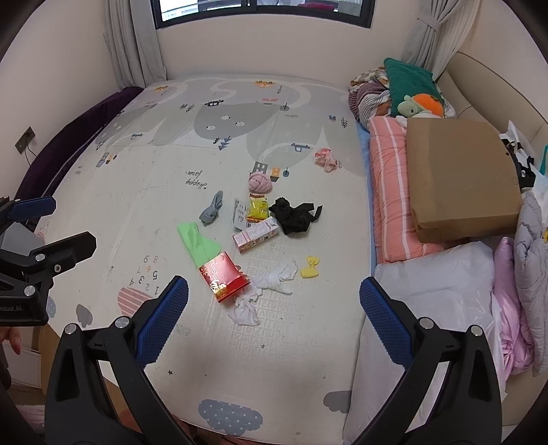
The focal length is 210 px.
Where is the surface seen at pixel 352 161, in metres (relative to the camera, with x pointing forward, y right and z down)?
(0.761, 0.305, -0.229)

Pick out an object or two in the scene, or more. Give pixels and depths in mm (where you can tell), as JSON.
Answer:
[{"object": "pink carton", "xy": [255, 234], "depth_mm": 547}, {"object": "yellow snack bag", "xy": [257, 208], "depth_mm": 613}, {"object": "yellow scrap", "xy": [311, 267], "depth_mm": 552}, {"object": "printed play mat", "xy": [120, 205], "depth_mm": 639}, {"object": "red packet", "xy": [224, 276], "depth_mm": 527}, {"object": "cardboard box", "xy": [462, 178]}]

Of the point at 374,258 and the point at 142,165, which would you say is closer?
the point at 374,258

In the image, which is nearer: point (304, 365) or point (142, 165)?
point (304, 365)

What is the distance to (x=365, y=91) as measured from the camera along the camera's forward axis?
2.558 ft

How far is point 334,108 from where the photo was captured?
98.6 centimetres

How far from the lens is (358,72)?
3.399 feet

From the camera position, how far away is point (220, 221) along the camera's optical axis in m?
0.617

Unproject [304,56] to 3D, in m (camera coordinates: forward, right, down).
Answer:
(1.057, 0.202, -1.063)

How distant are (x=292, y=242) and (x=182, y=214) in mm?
353

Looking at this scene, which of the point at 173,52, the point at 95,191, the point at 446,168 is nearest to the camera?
the point at 446,168

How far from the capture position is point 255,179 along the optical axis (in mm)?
640

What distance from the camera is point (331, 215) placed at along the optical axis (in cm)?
63.4

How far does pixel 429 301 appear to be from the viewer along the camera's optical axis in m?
0.284

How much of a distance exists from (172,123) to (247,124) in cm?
39.6

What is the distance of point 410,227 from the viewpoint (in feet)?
1.429

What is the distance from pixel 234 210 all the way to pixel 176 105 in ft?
2.871

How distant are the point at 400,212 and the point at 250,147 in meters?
0.574
